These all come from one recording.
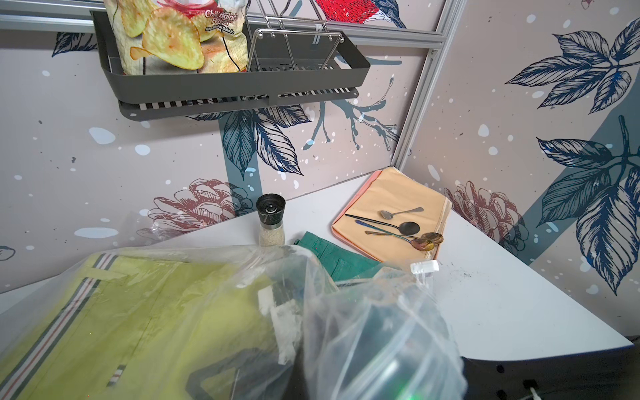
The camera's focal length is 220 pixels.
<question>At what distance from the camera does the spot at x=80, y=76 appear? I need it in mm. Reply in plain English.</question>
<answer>I'd say 353 millimeters.</answer>
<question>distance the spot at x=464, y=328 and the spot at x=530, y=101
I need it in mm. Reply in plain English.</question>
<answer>Straight line: 539 millimeters.</answer>
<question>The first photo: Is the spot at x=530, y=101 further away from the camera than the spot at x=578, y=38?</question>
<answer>Yes</answer>
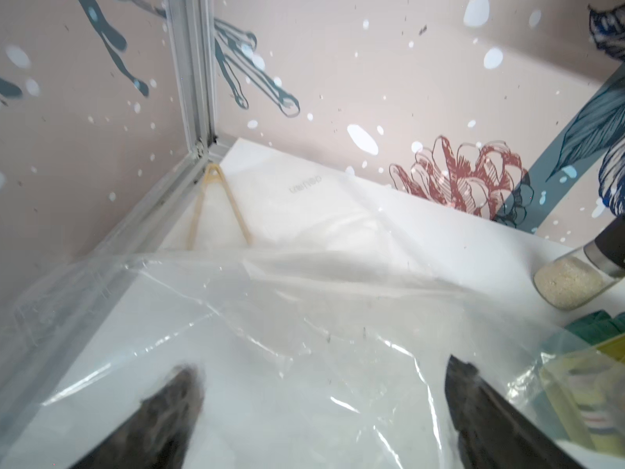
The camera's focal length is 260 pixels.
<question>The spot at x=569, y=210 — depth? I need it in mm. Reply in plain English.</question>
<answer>About 455 millimeters.</answer>
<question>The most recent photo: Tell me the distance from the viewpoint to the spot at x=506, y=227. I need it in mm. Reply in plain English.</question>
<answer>The depth is 454 millimeters.</answer>
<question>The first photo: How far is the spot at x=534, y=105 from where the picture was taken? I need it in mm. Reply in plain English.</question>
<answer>That's 558 millimeters.</answer>
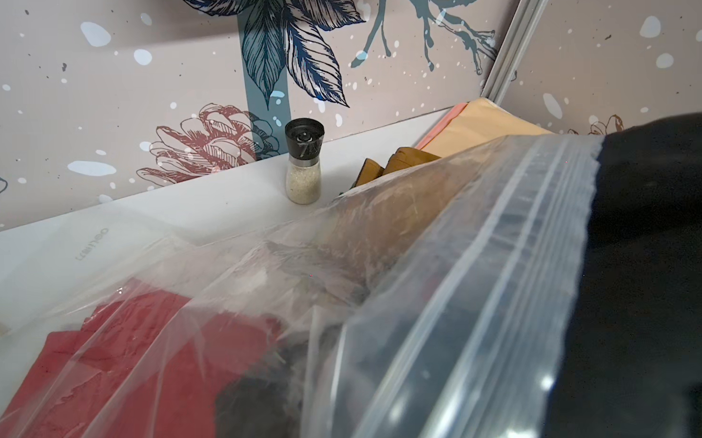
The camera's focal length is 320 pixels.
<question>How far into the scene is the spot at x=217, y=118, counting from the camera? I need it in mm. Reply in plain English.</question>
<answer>562 millimeters.</answer>
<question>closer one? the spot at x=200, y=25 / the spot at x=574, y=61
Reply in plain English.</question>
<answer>That would be the spot at x=200, y=25.</answer>
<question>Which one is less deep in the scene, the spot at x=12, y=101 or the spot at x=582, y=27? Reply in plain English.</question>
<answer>The spot at x=12, y=101 is in front.</answer>
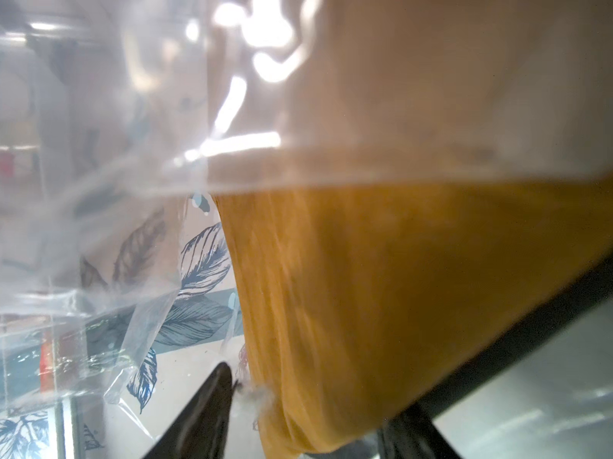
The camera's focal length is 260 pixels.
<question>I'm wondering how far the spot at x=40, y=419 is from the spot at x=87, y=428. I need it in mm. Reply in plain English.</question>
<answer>Around 72 millimeters, point to point.</answer>
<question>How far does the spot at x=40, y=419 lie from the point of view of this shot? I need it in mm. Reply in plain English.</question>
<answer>The spot at x=40, y=419 sits about 397 millimeters away.</answer>
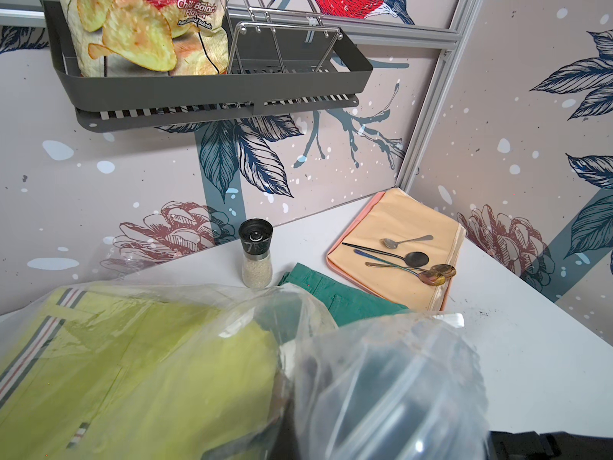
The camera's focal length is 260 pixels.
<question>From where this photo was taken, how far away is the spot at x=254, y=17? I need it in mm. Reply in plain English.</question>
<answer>Around 385 millimeters.</answer>
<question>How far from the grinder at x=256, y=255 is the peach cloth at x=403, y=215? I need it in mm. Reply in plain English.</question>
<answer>Straight line: 483 millimeters.</answer>
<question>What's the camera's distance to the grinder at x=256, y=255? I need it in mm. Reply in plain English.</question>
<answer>487 millimeters or so.</answer>
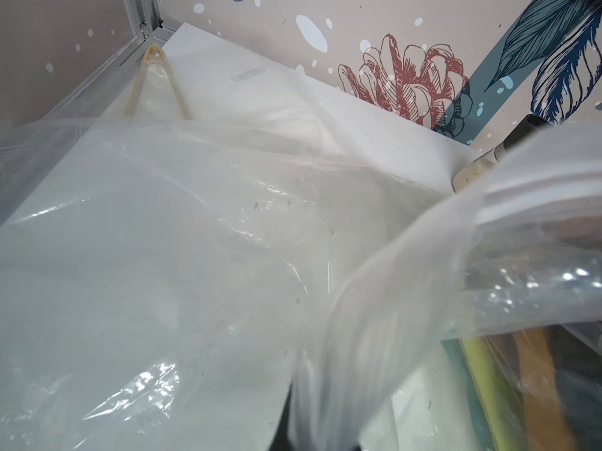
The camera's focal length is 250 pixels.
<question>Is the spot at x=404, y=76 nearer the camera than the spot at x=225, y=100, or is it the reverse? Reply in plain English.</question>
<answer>That would be the spot at x=225, y=100.</answer>
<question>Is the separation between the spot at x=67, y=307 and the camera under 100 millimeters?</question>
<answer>No</answer>
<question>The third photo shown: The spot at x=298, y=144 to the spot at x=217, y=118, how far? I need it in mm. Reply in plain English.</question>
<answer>Just about 206 millimeters.</answer>
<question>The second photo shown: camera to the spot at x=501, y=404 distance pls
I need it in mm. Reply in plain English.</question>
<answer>It's roughly 67 millimeters from the lens.</answer>
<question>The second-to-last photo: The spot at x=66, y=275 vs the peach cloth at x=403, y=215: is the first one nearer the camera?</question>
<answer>Yes</answer>
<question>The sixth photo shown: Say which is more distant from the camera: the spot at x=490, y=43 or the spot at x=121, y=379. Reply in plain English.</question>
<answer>The spot at x=490, y=43, I'd say.</answer>
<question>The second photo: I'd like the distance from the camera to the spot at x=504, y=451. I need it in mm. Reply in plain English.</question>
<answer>Depth: 64 millimeters.</answer>
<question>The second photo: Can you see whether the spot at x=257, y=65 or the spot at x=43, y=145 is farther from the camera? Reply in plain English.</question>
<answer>The spot at x=257, y=65 is further away.</answer>
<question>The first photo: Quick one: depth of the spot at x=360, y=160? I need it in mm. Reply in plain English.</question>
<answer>Maybe 852 millimeters.</answer>
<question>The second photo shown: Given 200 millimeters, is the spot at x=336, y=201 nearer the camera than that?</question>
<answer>No</answer>
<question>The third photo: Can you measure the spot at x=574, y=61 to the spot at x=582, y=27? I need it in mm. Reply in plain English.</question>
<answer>About 62 millimeters, straight-line.</answer>
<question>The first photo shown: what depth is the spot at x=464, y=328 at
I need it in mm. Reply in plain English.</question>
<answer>Depth: 463 millimeters.</answer>
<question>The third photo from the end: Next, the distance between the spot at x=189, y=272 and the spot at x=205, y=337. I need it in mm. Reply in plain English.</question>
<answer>Best guess: 118 millimeters.</answer>
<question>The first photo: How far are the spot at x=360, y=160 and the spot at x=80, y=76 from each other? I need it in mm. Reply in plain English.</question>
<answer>They're about 734 millimeters apart.</answer>
